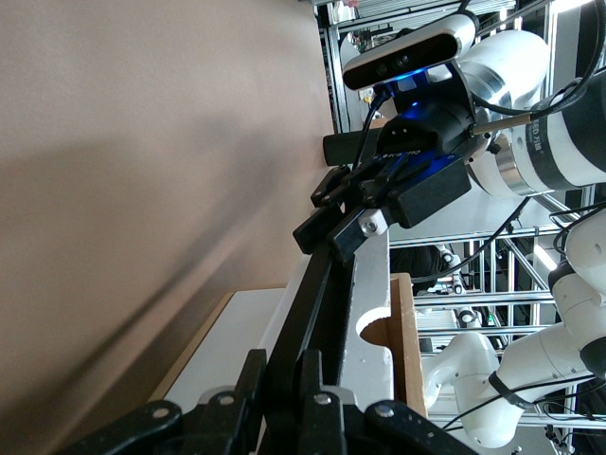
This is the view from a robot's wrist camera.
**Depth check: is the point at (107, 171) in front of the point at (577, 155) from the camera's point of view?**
yes

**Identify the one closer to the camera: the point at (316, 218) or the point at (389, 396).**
the point at (389, 396)

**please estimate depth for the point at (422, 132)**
about 11.0 inches

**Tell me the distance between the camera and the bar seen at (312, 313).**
about 7.3 inches

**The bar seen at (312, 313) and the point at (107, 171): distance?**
about 7.5 inches

